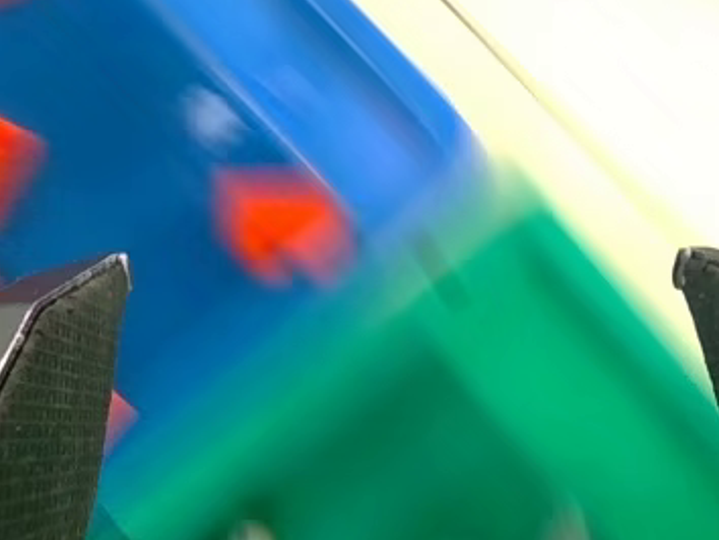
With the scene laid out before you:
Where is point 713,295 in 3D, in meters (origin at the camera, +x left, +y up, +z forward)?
(-0.042, -0.003, 0.099)

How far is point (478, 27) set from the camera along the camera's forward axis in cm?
28.1

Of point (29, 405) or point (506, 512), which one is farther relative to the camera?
point (506, 512)

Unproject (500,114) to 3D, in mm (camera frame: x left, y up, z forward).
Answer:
(-46, 51, 268)

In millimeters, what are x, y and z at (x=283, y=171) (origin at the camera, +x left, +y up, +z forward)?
(22, 28, 227)

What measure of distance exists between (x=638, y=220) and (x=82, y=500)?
223 millimetres

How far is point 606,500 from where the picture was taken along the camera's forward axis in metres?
0.226

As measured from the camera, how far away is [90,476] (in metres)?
0.084

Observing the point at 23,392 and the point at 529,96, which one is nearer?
the point at 23,392

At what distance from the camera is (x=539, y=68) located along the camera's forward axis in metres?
0.283

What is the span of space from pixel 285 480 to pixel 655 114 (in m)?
0.182

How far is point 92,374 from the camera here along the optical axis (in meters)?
0.086

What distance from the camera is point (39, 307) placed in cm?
7.5

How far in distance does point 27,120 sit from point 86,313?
0.515ft

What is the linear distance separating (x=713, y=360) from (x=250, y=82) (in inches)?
6.61

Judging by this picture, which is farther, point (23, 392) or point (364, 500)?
point (364, 500)

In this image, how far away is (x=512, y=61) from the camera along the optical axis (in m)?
0.279

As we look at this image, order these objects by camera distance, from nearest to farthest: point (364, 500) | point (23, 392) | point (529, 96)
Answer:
point (23, 392)
point (364, 500)
point (529, 96)

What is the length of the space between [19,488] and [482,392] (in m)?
0.172

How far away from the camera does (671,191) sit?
10.89 inches

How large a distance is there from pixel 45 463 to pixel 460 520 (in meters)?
0.165

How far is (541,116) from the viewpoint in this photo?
273mm

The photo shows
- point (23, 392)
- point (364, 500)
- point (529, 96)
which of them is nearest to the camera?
point (23, 392)
